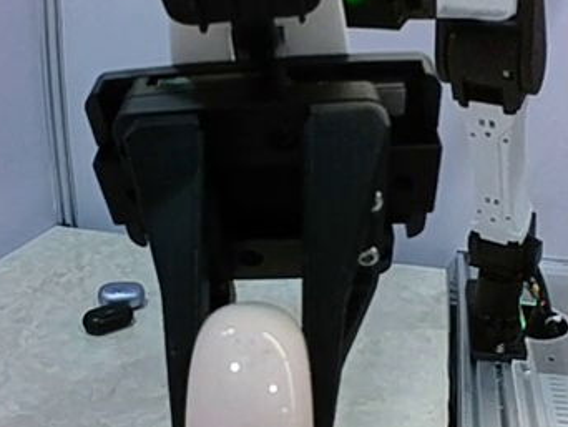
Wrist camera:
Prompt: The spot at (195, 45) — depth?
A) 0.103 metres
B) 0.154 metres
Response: B)

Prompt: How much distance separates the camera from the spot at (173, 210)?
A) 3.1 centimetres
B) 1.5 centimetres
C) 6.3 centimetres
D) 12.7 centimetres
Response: D)

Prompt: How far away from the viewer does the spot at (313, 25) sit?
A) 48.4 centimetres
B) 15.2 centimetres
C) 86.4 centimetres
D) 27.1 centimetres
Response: B)

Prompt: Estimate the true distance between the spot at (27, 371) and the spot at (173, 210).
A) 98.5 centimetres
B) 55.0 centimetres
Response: B)

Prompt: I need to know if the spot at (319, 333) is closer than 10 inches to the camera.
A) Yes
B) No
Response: A)

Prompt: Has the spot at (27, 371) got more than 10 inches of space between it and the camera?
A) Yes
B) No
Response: A)

